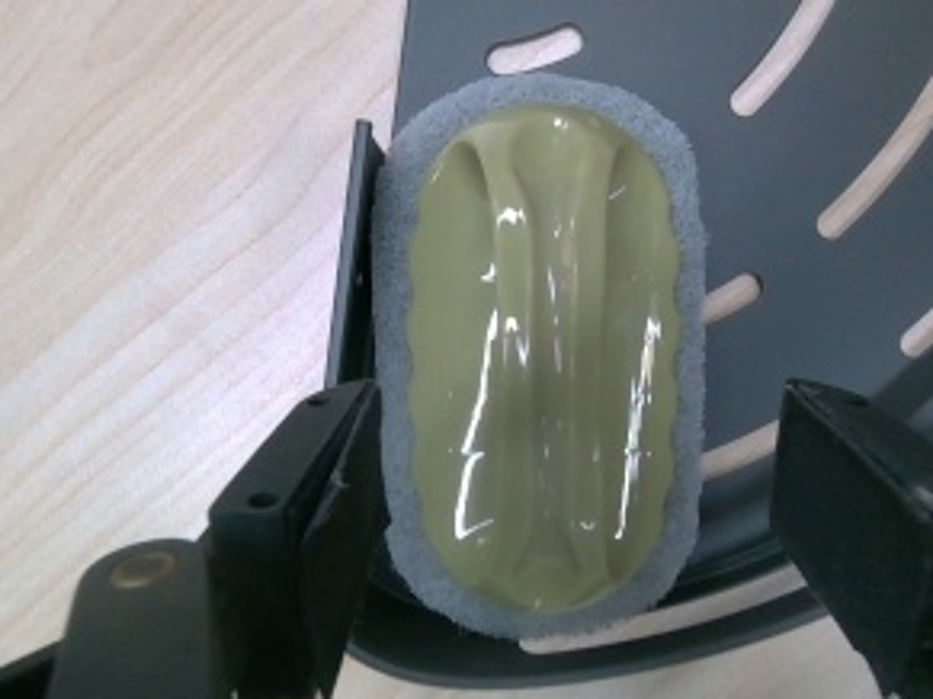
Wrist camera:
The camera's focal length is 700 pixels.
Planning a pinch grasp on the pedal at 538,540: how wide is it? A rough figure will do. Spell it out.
no pedal in view
